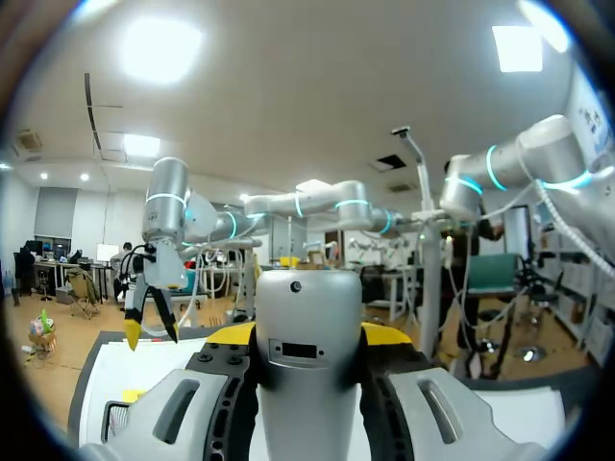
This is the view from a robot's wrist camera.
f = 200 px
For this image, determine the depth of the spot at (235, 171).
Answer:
351.1 cm.
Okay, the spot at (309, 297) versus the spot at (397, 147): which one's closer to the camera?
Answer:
The spot at (309, 297).
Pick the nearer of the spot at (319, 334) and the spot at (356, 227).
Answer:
The spot at (319, 334).
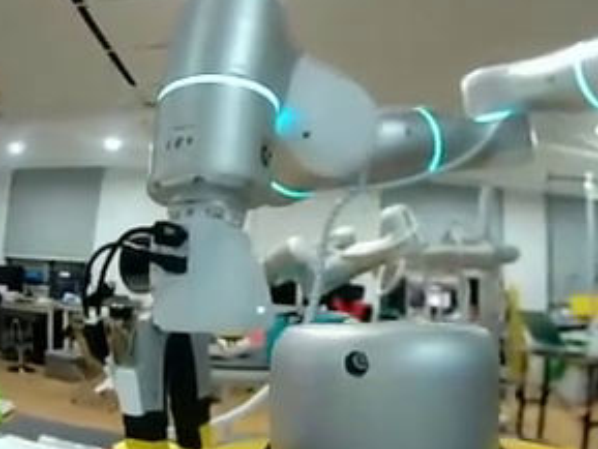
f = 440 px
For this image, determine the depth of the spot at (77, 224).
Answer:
485.7 cm.
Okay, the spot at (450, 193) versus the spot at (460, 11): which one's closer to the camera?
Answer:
The spot at (460, 11).
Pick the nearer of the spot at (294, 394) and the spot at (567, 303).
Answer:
The spot at (294, 394).
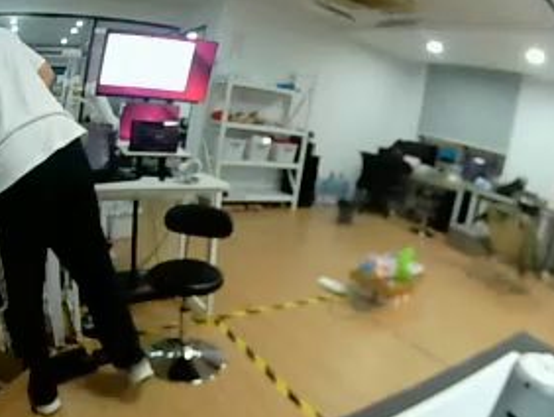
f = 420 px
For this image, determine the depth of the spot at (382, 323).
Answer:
242.5 cm.
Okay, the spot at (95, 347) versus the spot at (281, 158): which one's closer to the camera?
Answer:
The spot at (95, 347).
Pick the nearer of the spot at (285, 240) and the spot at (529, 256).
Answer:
The spot at (529, 256).
